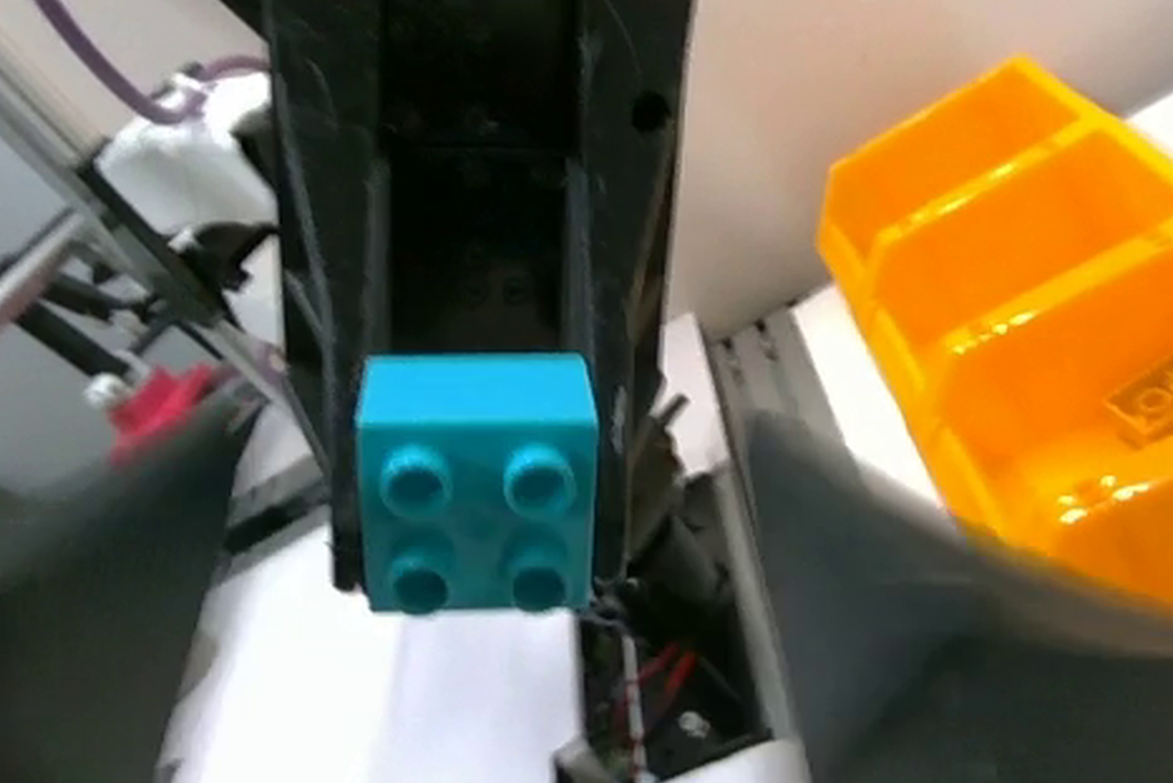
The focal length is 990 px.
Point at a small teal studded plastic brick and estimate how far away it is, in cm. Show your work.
Location: (479, 446)
Edge pixels: (478, 356), (478, 608)
Span in the image = 608 - 356 = 252 px
True span: about 3.5 cm
Depth = focal length * true span / span in the image = 990 * 3.5 / 252 = 13.8 cm
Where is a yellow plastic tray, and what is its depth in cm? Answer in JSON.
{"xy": [1083, 321], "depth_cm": 46.3}
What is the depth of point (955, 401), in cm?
49.0
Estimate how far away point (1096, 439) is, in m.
0.480
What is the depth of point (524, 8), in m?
0.194
